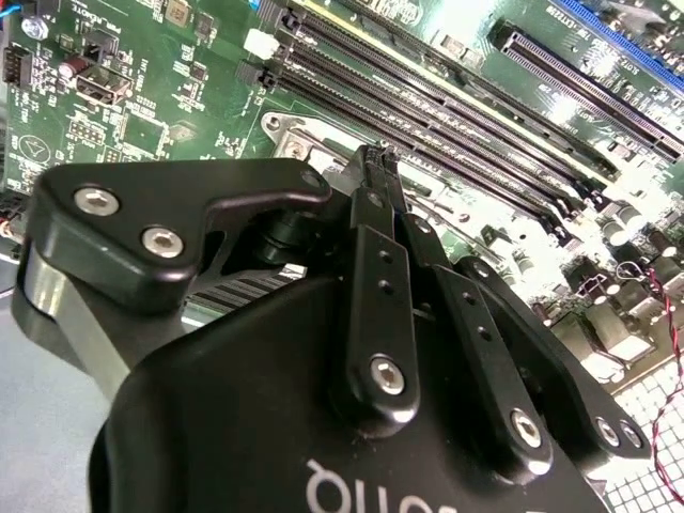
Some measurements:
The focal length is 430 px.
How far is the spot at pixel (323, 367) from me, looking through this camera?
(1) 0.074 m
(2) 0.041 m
1

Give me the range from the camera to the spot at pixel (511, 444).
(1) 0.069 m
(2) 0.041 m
1

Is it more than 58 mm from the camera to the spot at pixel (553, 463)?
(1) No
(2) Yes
2

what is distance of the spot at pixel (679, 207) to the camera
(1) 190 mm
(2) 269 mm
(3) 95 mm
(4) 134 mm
1

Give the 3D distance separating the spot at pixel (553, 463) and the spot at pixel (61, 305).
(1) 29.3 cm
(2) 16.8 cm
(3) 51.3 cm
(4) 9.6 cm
4

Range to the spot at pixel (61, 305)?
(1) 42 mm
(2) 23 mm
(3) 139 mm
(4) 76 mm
4

